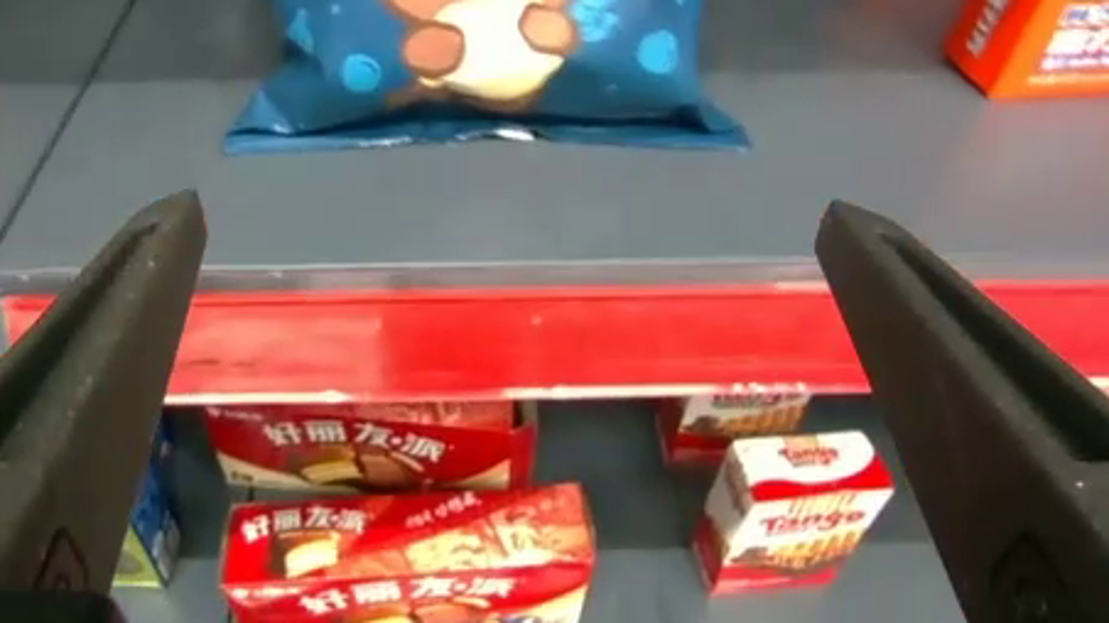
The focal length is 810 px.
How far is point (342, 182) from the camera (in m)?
0.320
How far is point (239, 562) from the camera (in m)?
0.524
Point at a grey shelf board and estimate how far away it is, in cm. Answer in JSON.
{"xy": [1056, 187], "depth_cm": 32.2}
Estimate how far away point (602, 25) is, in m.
0.317
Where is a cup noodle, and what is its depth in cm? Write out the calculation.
Position in the image: (455, 565)
Edges: (221, 583), (591, 558)
Span in the image = √((591 - 221)² + (583 - 558)²) = 371 px
Physical span ≈ 24.0 cm
Depth = focal length × physical span / span in the image = 810 × 24.0 / 371 = 52.4 cm
